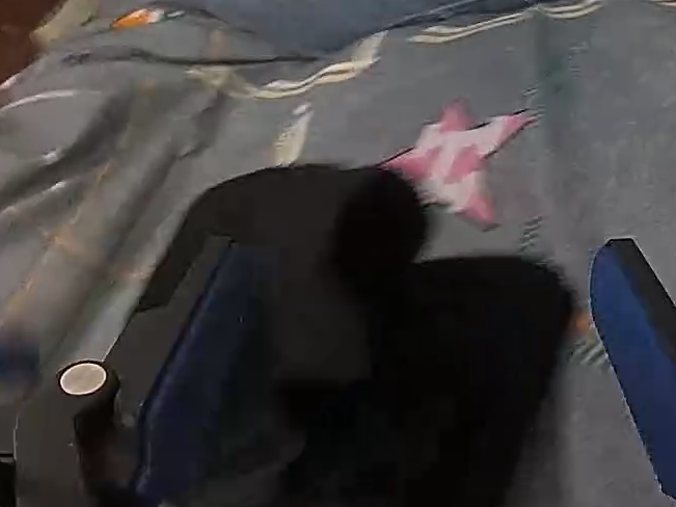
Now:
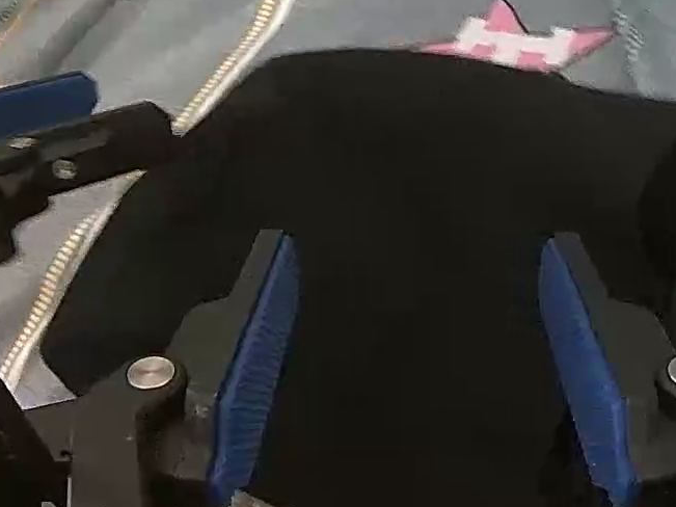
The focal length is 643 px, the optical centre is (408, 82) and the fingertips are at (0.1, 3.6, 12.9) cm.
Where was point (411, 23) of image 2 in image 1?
[386, 140]
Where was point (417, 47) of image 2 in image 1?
[385, 162]
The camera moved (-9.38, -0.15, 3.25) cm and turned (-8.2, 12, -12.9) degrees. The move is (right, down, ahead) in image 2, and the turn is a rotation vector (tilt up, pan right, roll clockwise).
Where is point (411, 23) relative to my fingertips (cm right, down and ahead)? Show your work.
Same point in image 1: (386, 140)
Lens distortion: small
With the camera's turn undone = (386, 140) rotated by (8.2, -12, 12.9) degrees = (247, 27)
Shift in x = 247 − 411 = -164 px
Pixels from centre = 247 − 408 = -161 px
Depth = (focal length × move right − pixels from centre × move ahead) / shift = (643 × (-9.38) − (-161) × 3.25) / (-164) = (-6031.34 − (-523.25)) / (-164) = -5508.09 / (-164) = 33.6 cm
Right of the camera = (x − centre x) × depth / focal length = (411 − 408) × 33.6 / 643 = 0.2 cm
Down from the camera = (y − centre y) × depth / focal length = (23 − 82) × 33.6 / 643 = -3.1 cm
Offset = (right, down, depth) − fingertips = (0.2, -3.1, 33.6) − (0.1, 3.6, 12.9) = (0.1, -6.7, 20.7) cm
If I closed now, would that point be between the fingertips? no
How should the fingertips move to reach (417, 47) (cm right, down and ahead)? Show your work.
Same point in image 1: (385, 162)
Lens distortion: small
With the camera's turn undone = (385, 162) rotated by (8.2, -12, 12.9) degrees = (241, 48)
Shift in x = 241 − 417 = -176 px
Pixels from centre = 241 − 408 = -167 px
Depth = (focal length × move right − pixels from centre × move ahead) / shift = (643 × (-9.38) − (-167) × 3.25) / (-176) = (-6031.34 − (-542.75)) / (-176) = -5488.59 / (-176) = 31.2 cm
Right of the camera = (x − centre x) × depth / focal length = (417 − 408) × 31.2 / 643 = 0.4 cm
Down from the camera = (y − centre y) × depth / focal length = (47 − 82) × 31.2 / 643 = -1.7 cm
Offset = (right, down, depth) − fingertips = (0.4, -1.7, 31.2) − (0.1, 3.6, 12.9) = (0.3, -5.3, 18.3) cm
If I closed now, would that point be between the fingertips? no
